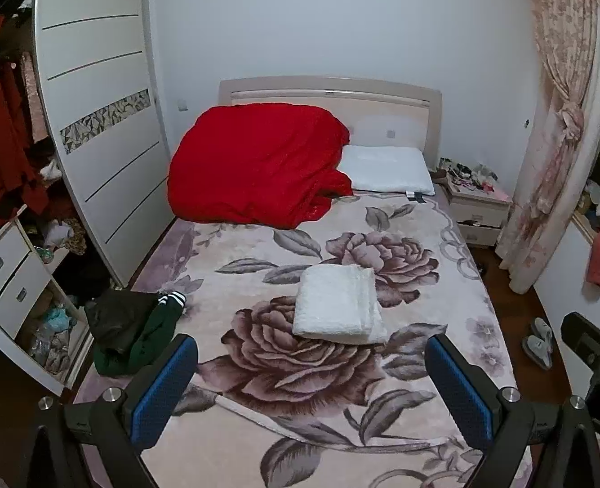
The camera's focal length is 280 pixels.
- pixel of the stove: Can't see any stove.
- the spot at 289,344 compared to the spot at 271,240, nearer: The spot at 289,344.
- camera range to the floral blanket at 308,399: 24.6 inches.
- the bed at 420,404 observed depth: 23.1 inches.
